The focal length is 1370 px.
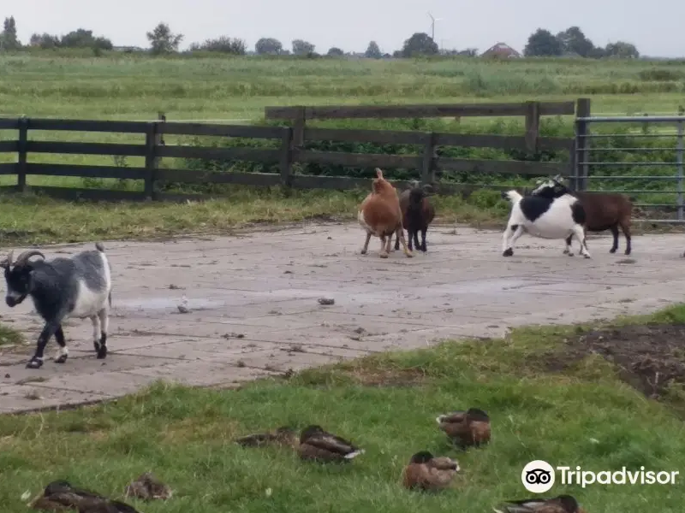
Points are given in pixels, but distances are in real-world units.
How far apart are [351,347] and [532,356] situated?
1.29m

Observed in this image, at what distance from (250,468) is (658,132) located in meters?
22.0

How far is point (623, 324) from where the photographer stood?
1007 cm

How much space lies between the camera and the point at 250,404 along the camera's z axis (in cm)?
736

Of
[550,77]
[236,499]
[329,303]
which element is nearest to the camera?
[236,499]

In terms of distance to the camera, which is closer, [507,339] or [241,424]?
[241,424]

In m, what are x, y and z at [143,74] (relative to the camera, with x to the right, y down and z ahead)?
(-9.56, -8.74, 65.58)

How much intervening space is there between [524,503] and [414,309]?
6.06m

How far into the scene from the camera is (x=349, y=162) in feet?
67.6

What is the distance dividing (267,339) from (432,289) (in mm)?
3179

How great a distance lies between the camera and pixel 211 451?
6435 millimetres

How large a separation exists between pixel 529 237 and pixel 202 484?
12.0 m

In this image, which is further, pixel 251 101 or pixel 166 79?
pixel 166 79

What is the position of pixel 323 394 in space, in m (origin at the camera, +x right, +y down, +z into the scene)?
(-0.11, 0.77, 7.60)

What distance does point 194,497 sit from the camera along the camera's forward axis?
5782 mm

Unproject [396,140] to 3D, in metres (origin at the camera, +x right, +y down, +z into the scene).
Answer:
(0.81, -1.73, 20.35)

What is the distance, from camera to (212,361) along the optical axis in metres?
8.85

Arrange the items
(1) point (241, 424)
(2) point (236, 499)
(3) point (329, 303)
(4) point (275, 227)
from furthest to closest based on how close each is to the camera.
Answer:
(4) point (275, 227)
(3) point (329, 303)
(1) point (241, 424)
(2) point (236, 499)

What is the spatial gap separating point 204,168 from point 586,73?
51.6m

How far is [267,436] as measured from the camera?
6604 mm

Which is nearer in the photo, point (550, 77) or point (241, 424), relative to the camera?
point (241, 424)

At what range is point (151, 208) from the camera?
780 inches

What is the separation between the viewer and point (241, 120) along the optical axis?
3221 cm
